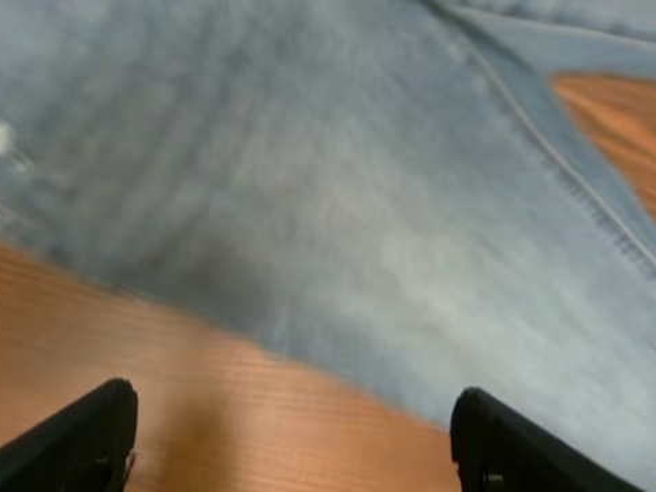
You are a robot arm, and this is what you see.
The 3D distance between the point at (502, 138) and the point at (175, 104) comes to 19 cm.
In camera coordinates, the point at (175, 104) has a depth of 23 cm.
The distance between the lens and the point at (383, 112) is 25 cm.
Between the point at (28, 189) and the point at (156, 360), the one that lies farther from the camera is the point at (156, 360).
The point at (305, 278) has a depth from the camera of 27 cm.
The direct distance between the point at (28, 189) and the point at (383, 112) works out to 20 cm.
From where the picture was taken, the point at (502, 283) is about 30 cm away.
